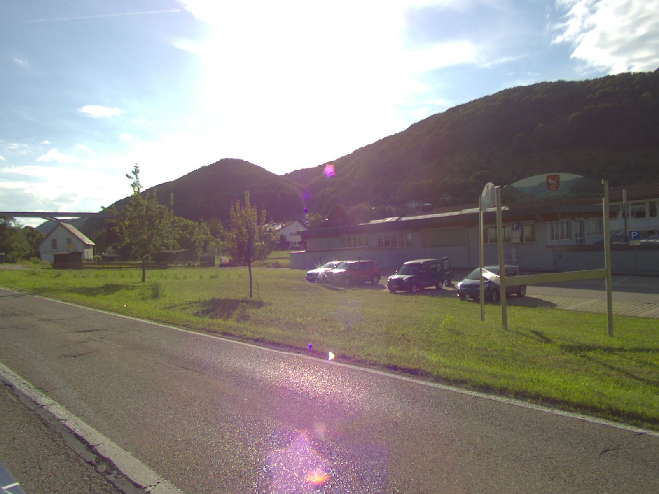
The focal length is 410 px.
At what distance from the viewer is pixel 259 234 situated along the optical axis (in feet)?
56.5

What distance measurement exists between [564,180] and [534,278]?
877 inches

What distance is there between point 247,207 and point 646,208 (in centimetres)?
4258

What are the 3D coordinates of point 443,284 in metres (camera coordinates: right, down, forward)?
(6.82, 2.20, 25.23)

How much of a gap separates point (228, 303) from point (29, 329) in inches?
261

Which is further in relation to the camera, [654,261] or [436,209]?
[436,209]

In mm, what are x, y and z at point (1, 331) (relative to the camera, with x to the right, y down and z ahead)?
(-6199, 1555, 7395)

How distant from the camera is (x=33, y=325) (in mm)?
7997

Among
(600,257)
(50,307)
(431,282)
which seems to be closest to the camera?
(50,307)

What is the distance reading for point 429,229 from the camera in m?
40.7

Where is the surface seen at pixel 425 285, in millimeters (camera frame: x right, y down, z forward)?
(5400, 2094, 23746)

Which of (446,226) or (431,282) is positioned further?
(446,226)

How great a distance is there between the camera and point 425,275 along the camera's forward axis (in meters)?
24.2

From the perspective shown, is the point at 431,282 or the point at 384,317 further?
the point at 431,282

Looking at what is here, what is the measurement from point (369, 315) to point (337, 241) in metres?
39.9

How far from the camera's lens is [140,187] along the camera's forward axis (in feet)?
82.1

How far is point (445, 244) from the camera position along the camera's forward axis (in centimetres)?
3942

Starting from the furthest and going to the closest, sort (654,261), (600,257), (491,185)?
1. (600,257)
2. (654,261)
3. (491,185)

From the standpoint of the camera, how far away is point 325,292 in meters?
24.6

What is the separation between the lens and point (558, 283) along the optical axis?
26763mm

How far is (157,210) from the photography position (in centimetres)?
2536

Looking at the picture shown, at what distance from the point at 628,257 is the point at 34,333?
112 feet

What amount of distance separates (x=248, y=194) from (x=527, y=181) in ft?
38.4
